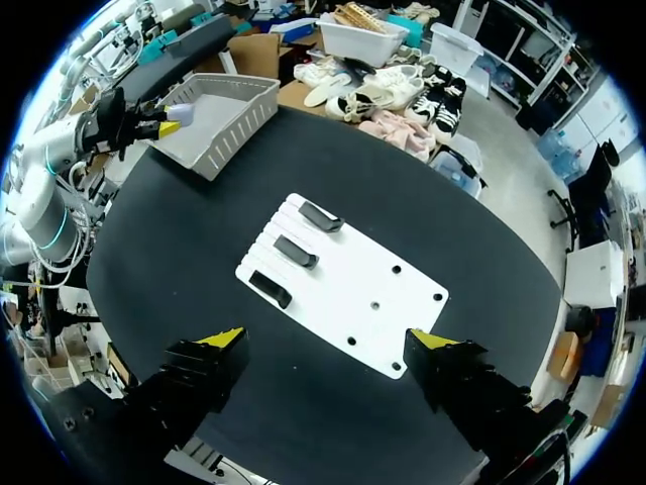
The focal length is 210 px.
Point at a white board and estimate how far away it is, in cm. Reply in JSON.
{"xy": [353, 297], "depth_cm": 29.6}
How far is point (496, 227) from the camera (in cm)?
32.4
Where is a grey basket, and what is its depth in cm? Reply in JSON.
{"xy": [234, 105], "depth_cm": 39.7}
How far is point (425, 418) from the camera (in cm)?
25.8
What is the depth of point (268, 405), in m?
0.272
